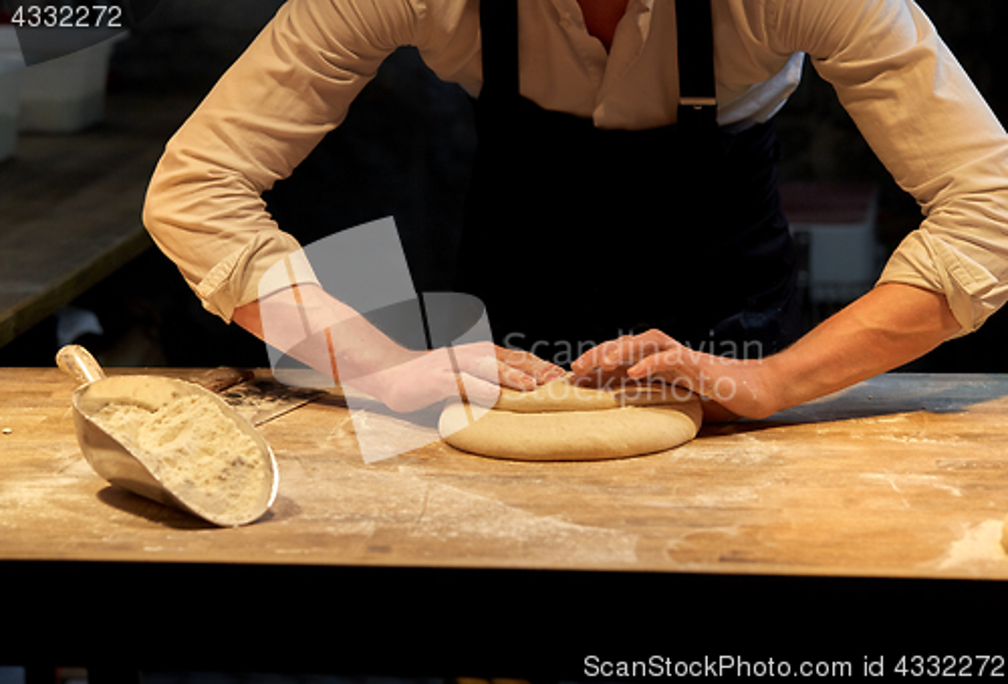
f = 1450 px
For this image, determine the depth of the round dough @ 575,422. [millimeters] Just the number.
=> 1296
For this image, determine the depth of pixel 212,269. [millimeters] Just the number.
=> 1363
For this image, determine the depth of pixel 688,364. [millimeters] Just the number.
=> 1310
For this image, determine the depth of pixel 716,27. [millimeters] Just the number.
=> 1348
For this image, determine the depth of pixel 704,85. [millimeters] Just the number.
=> 1376
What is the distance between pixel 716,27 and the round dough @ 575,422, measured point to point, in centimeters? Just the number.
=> 39.3
